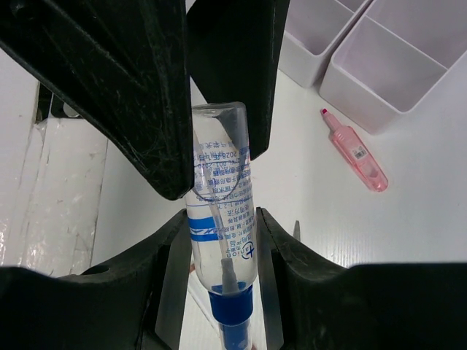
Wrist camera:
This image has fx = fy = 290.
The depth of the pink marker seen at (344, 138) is 33.2cm.
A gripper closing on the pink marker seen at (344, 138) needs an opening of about 2.6cm.
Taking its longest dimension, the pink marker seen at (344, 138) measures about 11.7cm.
